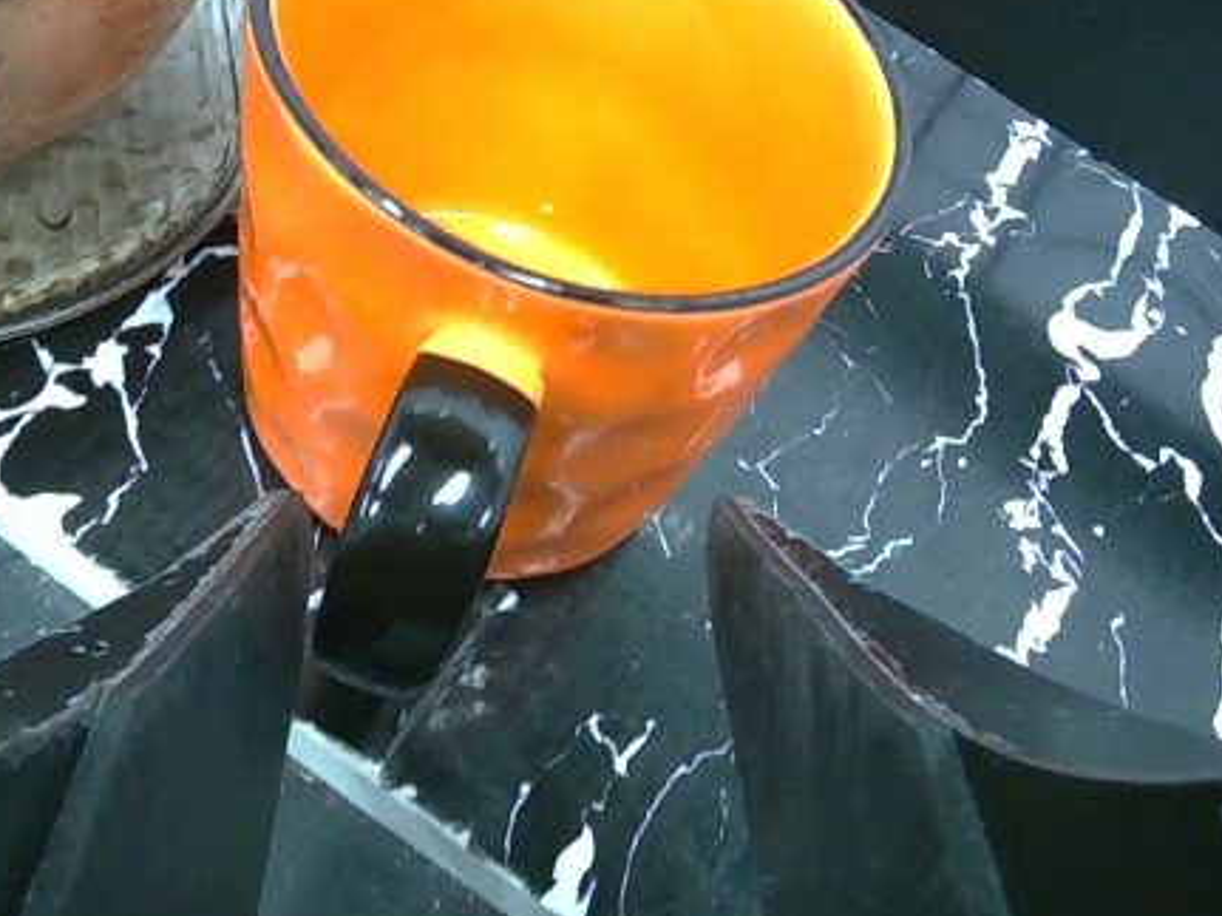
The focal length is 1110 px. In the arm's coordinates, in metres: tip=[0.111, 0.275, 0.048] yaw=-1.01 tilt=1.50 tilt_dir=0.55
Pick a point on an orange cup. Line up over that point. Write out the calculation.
Orange cup: at (574, 143)
Where the gripper would land: (505, 525)
Gap right in the picture ≈ 0.014 m
Gap up in the picture ≈ 0.082 m
Picture right, in the arm's axes = (cos(yaw), sin(yaw)) = (cos(-1.01), sin(-1.01)) = (0.532, -0.847)
Picture up, in the arm's axes = (-sin(yaw), cos(yaw)) = (0.847, 0.532)
Move = gap right · picture right + gap up · picture up = 0.014 · (0.532, -0.847) + 0.082 · (0.847, 0.532) = (0.077, 0.032) m
Goal = tip + move = (0.111, 0.275) + (0.077, 0.032) = (0.188, 0.307) m
Distance to move = √(0.077² + 0.032²) = 0.083 m
Lined up to begin with (within 0.02 m)? 0.083 ≥ 0.02, so no
